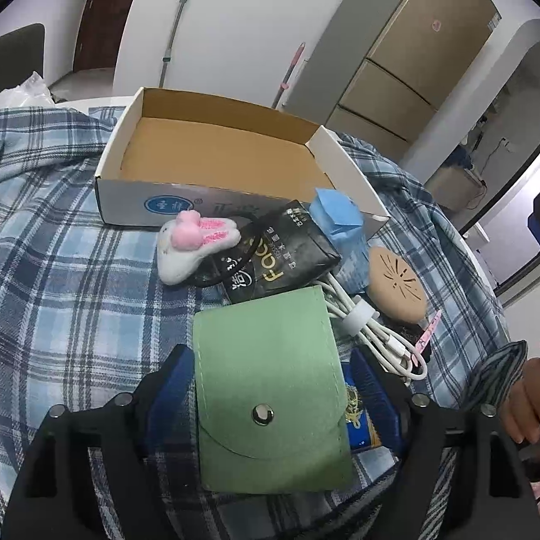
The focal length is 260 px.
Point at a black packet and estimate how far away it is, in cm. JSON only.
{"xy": [294, 254], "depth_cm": 13.9}
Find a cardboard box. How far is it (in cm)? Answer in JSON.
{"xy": [179, 150], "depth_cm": 21.2}
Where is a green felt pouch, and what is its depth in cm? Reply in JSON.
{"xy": [268, 351], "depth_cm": 11.0}
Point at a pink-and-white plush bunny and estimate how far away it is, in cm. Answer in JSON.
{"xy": [190, 237], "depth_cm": 12.9}
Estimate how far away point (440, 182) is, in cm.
146.1
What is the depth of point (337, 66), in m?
0.795
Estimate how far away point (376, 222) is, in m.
0.217
